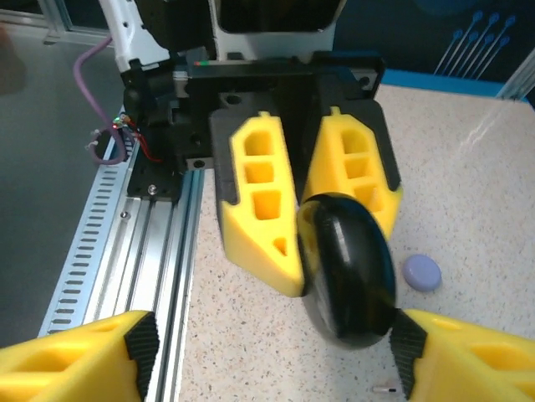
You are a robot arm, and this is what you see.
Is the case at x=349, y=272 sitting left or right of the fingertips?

Horizontally, the case at x=349, y=272 is offset from the gripper to the right.

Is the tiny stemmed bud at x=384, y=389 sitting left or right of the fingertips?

Horizontally, the tiny stemmed bud at x=384, y=389 is offset from the gripper to the right.

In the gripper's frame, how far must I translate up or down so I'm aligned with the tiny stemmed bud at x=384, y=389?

The TCP, moving up or down in the gripper's own frame to center on the tiny stemmed bud at x=384, y=389, needs to go 263 mm down.

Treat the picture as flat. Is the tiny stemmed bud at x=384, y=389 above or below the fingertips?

The tiny stemmed bud at x=384, y=389 appears below the fingertips in the picture.

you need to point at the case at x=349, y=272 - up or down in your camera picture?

In this camera frame, the fingers aim at the case at x=349, y=272 once they move up.

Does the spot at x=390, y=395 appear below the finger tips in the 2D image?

Yes.

